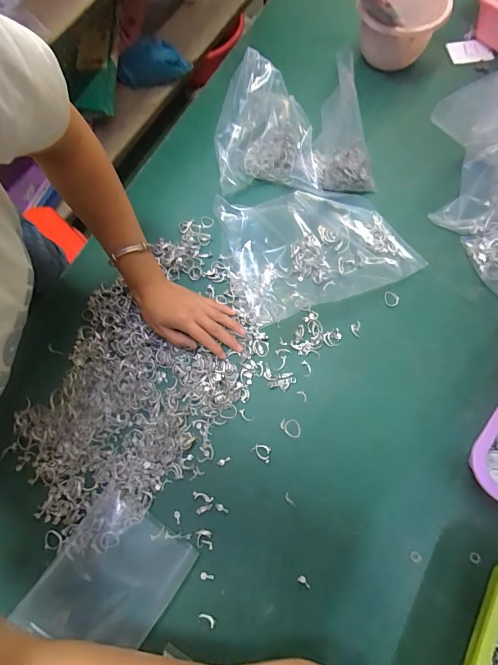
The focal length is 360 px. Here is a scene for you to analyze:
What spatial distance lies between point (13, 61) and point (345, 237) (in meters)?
0.437

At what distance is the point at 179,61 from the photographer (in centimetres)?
126.3

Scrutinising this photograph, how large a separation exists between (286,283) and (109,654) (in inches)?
18.04

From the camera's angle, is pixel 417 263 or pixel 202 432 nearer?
pixel 202 432

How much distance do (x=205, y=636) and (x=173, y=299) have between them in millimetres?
397

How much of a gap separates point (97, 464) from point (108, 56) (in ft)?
4.511

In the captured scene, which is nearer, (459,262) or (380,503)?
(380,503)

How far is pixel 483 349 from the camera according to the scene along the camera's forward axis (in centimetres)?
49.6

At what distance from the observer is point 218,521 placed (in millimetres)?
441

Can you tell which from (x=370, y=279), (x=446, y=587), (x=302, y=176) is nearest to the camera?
(x=446, y=587)

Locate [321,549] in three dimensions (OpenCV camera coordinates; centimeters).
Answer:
(8.7, 26.1, 43.1)

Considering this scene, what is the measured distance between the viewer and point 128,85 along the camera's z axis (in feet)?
4.557

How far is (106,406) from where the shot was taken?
1.583 feet

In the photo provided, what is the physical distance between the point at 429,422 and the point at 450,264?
0.795ft

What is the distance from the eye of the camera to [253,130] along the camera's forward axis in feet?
1.950

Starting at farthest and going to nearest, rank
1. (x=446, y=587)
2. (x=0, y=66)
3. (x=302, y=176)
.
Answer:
(x=302, y=176)
(x=446, y=587)
(x=0, y=66)

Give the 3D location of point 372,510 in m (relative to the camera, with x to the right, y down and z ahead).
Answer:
(0.152, 0.219, 0.441)

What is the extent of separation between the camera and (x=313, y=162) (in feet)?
1.878

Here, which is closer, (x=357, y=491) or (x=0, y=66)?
(x=0, y=66)

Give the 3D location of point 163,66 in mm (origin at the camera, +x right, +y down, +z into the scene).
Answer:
(-300, -937, 1264)

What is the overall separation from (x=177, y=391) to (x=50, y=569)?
0.814 feet

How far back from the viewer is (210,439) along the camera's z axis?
47.1cm

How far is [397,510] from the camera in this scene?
1.434 ft
